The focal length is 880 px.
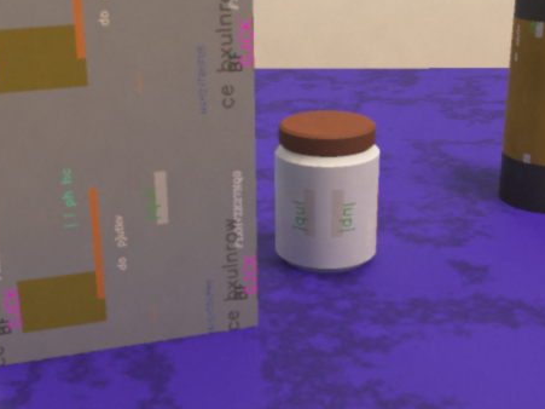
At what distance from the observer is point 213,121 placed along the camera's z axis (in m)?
0.487

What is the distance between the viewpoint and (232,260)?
521 mm

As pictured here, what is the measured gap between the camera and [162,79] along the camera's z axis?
47.0cm

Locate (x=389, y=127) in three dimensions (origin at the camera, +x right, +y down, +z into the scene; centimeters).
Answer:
(12.5, -8.2, 94.9)

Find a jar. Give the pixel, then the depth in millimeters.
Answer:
[326, 190], 585 millimeters

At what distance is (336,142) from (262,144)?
0.325 meters

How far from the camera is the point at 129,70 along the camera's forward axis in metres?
0.463

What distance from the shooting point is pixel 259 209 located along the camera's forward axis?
0.726 metres

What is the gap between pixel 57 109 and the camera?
458 mm

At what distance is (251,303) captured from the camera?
1.754 feet

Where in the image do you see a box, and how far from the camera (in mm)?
(108, 147), 473 mm

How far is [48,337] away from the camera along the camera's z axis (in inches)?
19.71

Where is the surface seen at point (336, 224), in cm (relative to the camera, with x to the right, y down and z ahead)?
(4.3, 1.3, 59.4)
